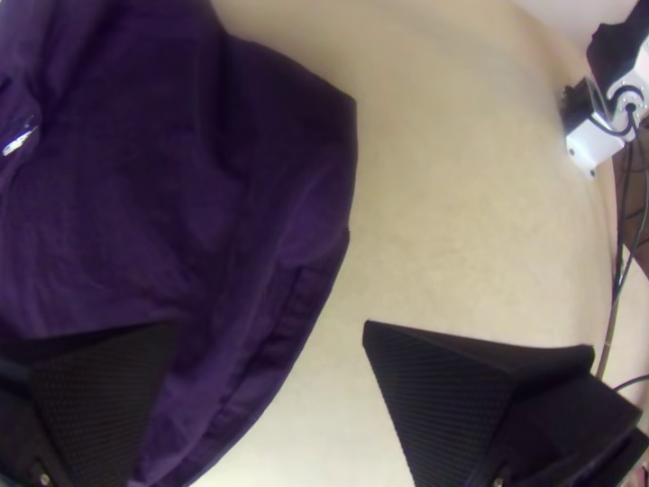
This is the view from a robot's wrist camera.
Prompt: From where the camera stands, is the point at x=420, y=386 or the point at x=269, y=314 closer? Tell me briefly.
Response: It looks like the point at x=420, y=386 is nearer.

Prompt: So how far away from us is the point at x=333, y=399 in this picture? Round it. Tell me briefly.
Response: Estimated at 7 inches.

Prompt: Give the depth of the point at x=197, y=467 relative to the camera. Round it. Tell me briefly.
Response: That's 6 inches.

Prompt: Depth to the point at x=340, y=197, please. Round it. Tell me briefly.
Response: It's about 7 inches away.

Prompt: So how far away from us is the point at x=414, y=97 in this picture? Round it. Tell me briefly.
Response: The camera is 9 inches from the point at x=414, y=97.

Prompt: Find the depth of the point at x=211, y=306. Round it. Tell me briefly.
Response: It's 6 inches away.

